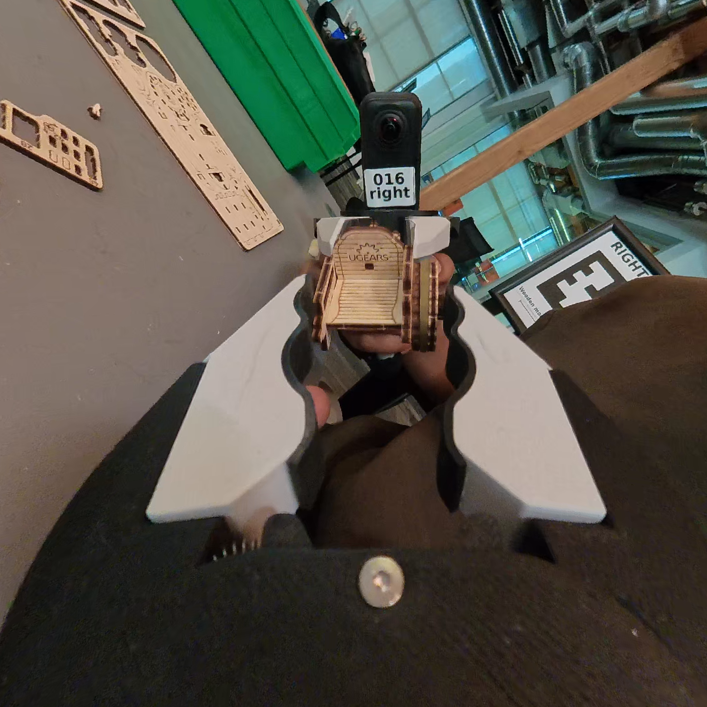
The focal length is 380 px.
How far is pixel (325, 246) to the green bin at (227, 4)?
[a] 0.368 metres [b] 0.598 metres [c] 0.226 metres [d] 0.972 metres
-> [a]
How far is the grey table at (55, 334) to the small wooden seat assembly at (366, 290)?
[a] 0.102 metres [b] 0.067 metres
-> [a]
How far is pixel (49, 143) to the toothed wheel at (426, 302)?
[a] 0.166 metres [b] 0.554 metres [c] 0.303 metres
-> [a]
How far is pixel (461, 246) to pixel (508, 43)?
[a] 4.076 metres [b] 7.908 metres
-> [a]
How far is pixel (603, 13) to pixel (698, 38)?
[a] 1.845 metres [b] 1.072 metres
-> [b]
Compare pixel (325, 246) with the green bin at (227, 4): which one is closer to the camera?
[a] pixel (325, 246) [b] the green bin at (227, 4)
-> [a]
